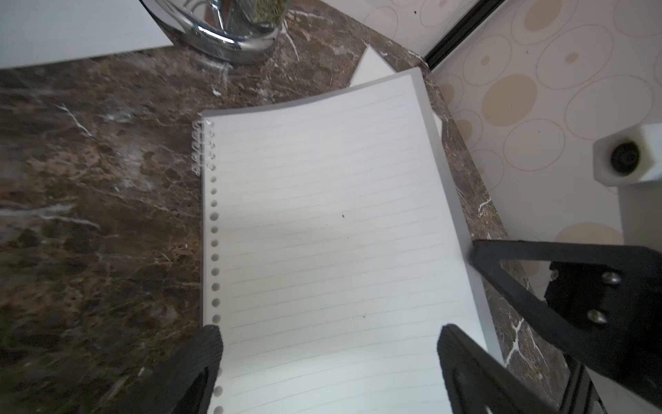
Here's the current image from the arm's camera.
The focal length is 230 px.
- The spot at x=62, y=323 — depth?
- 12.1 cm
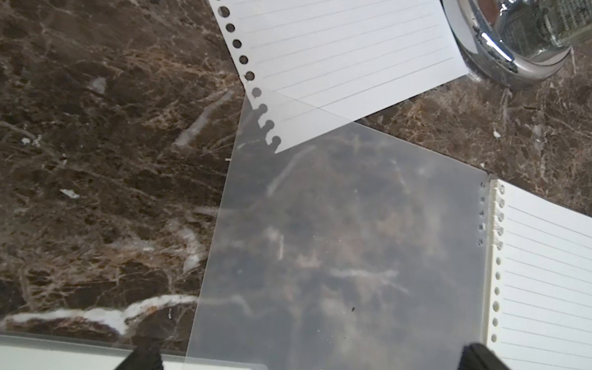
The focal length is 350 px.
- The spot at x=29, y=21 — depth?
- 16.4 cm
